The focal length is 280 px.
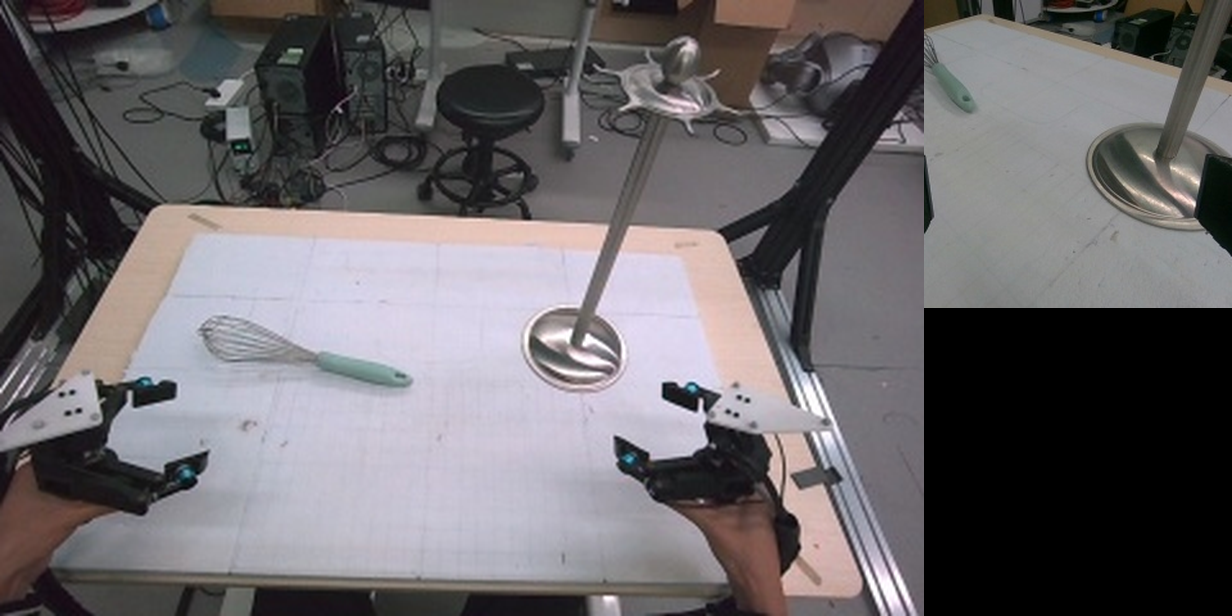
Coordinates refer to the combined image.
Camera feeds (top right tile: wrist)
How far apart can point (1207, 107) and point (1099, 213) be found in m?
0.230

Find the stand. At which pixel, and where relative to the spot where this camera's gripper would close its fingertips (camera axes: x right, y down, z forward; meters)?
(1151, 171), offset (0.077, 0.010, 0.162)

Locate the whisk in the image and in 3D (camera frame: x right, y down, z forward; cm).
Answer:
[943,72], at (-19.8, -12.1, 38.6)

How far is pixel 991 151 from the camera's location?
0.294m

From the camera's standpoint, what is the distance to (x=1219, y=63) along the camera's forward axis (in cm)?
110.1

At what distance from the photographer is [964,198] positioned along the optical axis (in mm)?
243

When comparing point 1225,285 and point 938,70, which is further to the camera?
point 938,70

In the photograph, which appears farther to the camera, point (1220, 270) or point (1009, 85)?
point (1009, 85)

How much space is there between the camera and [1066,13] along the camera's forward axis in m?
2.831

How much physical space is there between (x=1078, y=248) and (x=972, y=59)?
1.356 feet

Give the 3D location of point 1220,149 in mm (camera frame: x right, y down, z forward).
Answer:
(145, -5, 315)

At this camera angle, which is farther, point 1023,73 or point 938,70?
point 1023,73

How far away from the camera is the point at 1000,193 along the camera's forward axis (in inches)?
9.87

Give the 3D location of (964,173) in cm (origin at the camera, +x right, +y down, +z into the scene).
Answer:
(-11.4, 2.0, 26.6)

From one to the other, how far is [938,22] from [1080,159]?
213.6 centimetres

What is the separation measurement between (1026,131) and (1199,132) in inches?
7.74

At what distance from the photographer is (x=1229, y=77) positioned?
1106 millimetres

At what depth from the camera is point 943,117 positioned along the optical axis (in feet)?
1.119

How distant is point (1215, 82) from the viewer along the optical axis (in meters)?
0.440
